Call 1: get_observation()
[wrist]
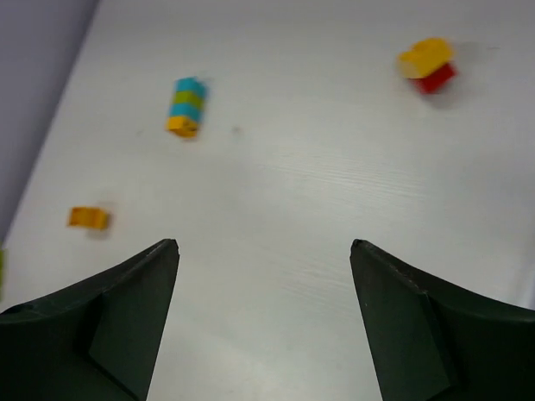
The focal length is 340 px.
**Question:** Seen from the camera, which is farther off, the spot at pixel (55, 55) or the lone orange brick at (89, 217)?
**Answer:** spot at pixel (55, 55)

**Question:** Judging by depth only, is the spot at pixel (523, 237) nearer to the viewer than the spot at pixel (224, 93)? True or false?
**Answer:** true

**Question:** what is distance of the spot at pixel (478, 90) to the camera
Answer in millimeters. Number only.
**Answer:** 324

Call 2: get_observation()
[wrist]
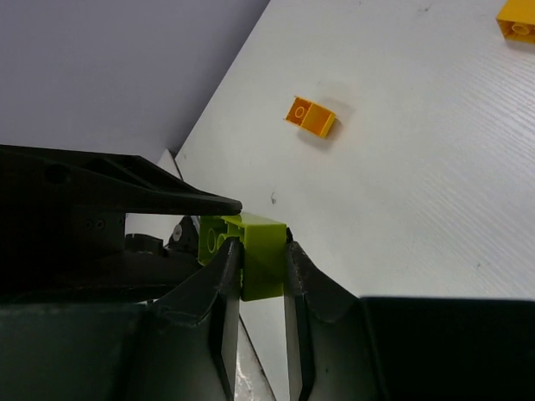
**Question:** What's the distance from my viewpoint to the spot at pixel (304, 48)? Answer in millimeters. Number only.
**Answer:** 472

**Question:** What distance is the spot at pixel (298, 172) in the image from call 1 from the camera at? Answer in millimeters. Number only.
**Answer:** 394

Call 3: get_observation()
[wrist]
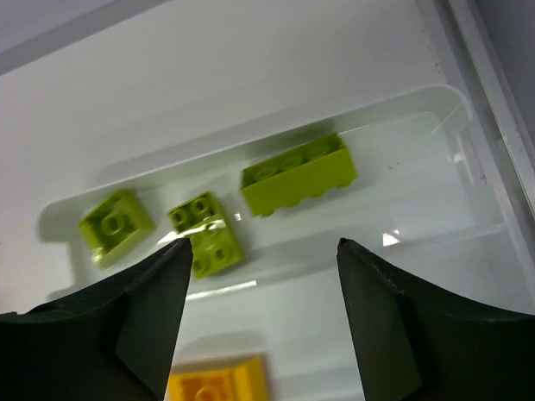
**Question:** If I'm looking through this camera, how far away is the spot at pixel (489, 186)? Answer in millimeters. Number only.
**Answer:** 193

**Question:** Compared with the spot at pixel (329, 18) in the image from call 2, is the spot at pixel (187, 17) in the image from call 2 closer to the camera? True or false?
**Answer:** false

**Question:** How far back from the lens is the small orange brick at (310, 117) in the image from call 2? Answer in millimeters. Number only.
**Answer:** 384

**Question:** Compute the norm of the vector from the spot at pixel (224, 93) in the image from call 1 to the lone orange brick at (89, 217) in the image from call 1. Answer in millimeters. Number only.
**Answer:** 276

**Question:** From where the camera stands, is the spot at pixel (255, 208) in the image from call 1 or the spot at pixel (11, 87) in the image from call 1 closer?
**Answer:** spot at pixel (255, 208) in the image from call 1

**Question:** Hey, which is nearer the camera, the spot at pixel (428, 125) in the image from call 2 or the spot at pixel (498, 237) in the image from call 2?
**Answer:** spot at pixel (498, 237) in the image from call 2

